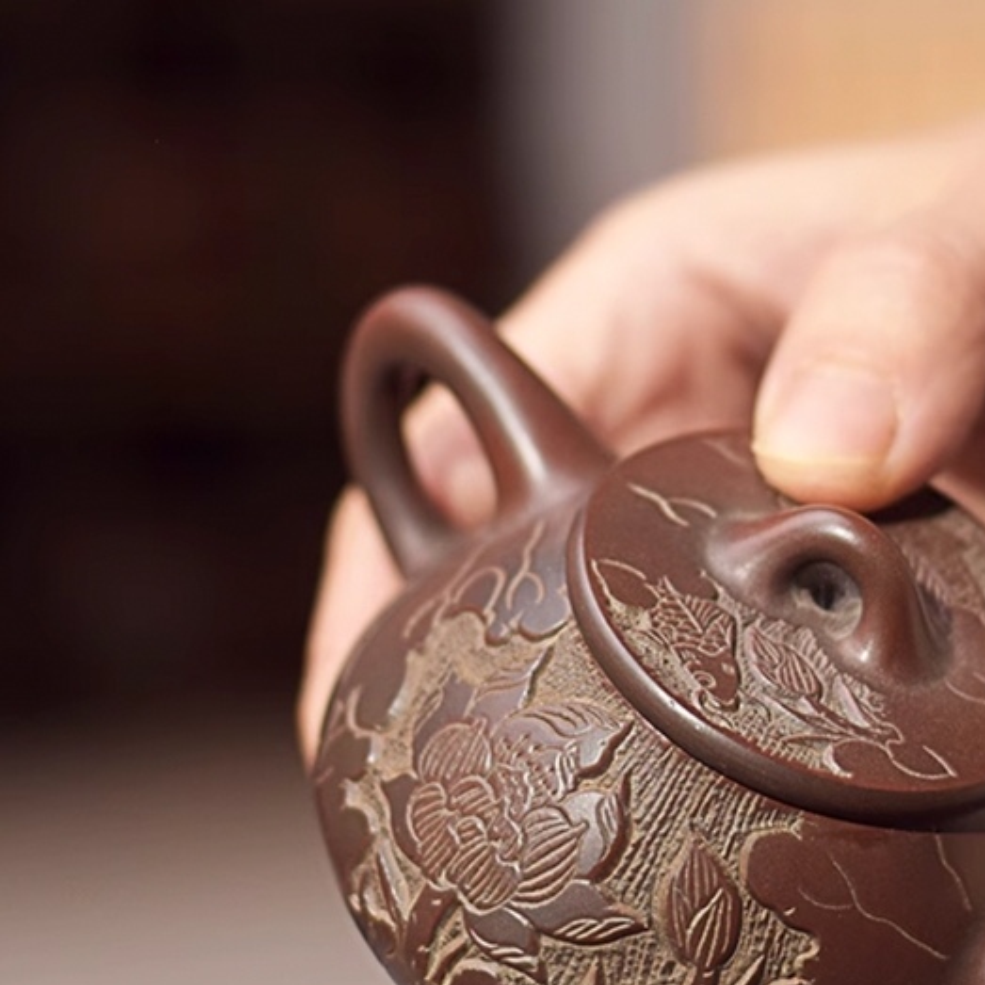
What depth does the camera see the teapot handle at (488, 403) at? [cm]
29.6 cm
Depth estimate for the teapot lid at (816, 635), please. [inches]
10.4 in
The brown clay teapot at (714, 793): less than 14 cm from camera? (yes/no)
no
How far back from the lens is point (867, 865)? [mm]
256 mm
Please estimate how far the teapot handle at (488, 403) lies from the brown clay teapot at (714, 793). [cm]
6.7 cm
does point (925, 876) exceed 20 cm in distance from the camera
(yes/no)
yes
